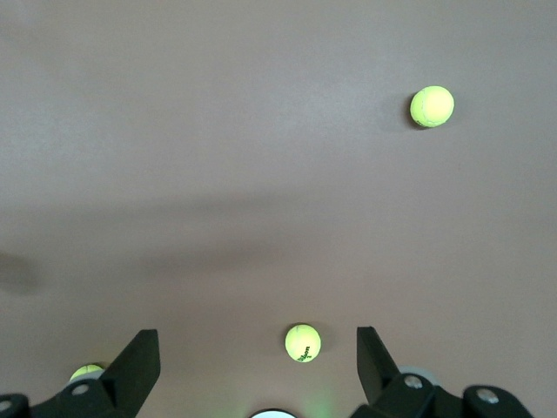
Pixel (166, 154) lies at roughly 0.616m from the camera.
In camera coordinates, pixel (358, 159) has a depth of 0.611m.
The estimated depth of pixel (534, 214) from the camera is 0.624m.
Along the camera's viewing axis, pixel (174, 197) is 0.633m out.
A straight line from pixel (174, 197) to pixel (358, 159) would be 0.347m long.
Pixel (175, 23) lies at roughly 0.570m from the camera.
